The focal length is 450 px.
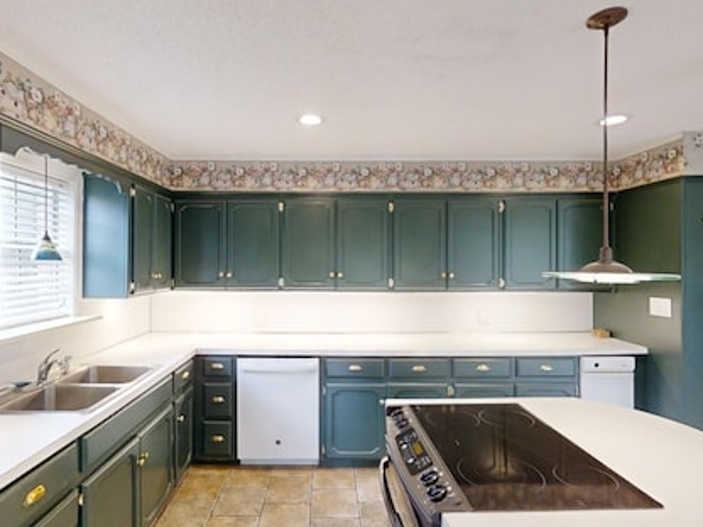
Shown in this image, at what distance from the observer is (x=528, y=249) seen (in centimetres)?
380

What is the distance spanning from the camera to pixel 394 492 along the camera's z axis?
5.33 feet

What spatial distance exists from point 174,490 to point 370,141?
272cm

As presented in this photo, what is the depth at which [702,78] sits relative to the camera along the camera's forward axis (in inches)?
87.2

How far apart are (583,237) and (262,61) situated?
3.05 m

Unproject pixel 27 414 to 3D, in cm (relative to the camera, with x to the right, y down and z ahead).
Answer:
(-134, 63, 179)

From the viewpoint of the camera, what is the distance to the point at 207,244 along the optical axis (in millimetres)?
3677

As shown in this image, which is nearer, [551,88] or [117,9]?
[117,9]

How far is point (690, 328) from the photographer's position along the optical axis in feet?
10.2

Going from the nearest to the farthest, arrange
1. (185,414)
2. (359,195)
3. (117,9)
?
(117,9) → (185,414) → (359,195)

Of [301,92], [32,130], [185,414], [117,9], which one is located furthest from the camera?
[185,414]

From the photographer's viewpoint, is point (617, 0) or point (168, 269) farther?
point (168, 269)

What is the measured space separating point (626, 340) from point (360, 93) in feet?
9.53

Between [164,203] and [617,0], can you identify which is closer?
[617,0]

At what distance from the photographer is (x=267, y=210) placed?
3690 millimetres

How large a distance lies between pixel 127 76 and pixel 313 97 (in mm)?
906

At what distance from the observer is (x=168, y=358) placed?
2.86 metres

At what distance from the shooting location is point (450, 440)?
5.71 feet

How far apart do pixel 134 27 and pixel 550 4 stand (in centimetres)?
149

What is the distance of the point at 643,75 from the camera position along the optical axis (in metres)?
2.16

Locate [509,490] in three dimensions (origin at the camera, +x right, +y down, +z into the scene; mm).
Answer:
(453, 658, 1329)

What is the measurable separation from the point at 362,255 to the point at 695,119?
2.34 m

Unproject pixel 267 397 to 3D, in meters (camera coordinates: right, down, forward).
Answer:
(-0.63, 0.99, 3.29)
